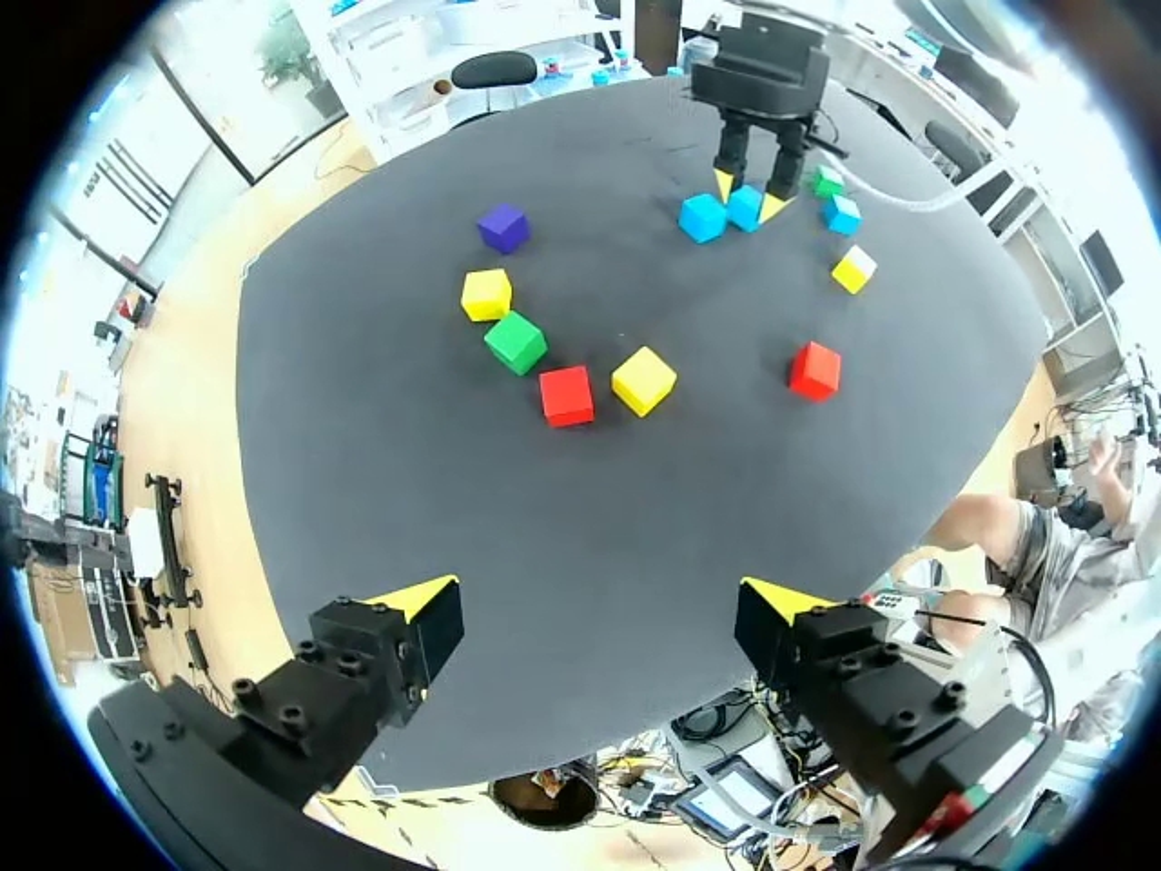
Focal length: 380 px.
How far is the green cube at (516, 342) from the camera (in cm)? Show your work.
True size ≈ 3.2 cm
Edges: (500, 359), (534, 325)
Size in the image = sqrt((534 - 500)^2 + (359 - 325)^2) = 48 px
Depth = focal length * true size / size in the image = 380 * 3.2 / 48 = 25.3 cm
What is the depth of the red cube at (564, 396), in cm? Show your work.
True size ≈ 3.0 cm
Edges: (544, 400), (590, 392)
Size in the image = sqrt((590 - 544)^2 + (400 - 392)^2) = 47 px
Depth = focal length * true size / size in the image = 380 * 3.0 / 47 = 24.3 cm
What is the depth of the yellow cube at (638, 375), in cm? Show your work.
True size ≈ 3.3 cm
Edges: (624, 362), (660, 397)
Size in the image = sqrt((660 - 624)^2 + (397 - 362)^2) = 50 px
Depth = focal length * true size / size in the image = 380 * 3.3 / 50 = 25.1 cm
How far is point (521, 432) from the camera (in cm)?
26.6
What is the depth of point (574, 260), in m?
0.30
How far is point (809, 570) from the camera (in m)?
0.24
